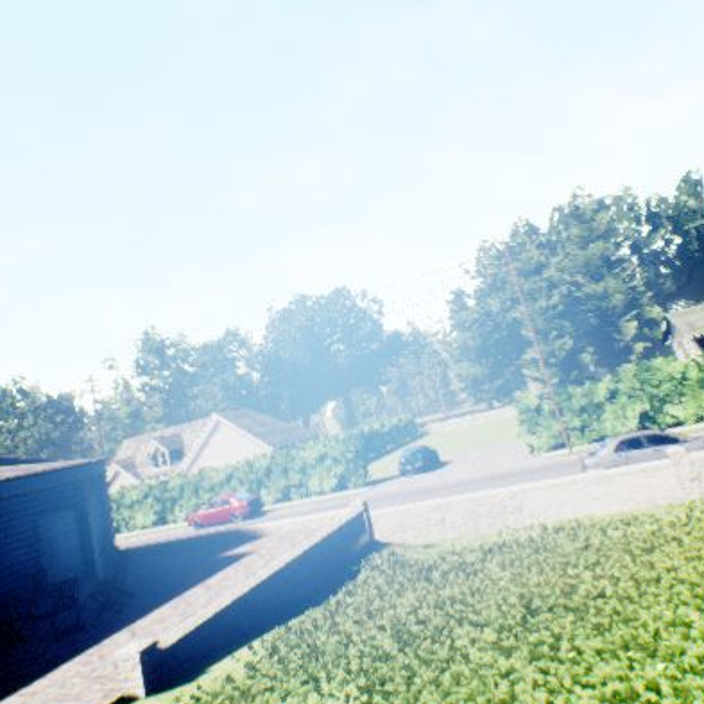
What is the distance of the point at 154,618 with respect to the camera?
12.0 metres

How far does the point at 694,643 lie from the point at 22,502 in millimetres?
18500

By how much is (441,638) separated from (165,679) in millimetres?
4250

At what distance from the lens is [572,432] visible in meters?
33.3

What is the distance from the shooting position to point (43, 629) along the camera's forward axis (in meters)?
13.2

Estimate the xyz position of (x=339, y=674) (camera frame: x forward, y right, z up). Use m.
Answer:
(7.94, -0.20, -4.17)

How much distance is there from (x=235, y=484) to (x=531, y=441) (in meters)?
19.9

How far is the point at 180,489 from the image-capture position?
43.2 meters

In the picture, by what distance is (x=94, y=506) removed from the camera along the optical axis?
15.1m

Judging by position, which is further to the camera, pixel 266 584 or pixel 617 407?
pixel 617 407

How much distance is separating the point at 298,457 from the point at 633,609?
106 feet

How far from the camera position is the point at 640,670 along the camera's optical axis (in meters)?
6.23

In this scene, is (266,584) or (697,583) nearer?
(697,583)

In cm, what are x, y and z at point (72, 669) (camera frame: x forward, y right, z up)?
(1002, -480, -535)

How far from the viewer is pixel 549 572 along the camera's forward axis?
443 inches

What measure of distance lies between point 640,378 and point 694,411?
2.88 meters

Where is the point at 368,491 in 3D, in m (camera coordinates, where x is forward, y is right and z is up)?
(35.29, 0.82, -8.16)

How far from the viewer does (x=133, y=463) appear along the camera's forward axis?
57.8m

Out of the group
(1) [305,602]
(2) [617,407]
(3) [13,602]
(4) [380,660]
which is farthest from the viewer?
(2) [617,407]

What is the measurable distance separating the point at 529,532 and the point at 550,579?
292 inches

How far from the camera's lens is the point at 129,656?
8.64m

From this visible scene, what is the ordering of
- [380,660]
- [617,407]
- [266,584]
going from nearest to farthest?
1. [380,660]
2. [266,584]
3. [617,407]

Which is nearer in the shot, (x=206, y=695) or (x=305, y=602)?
(x=206, y=695)
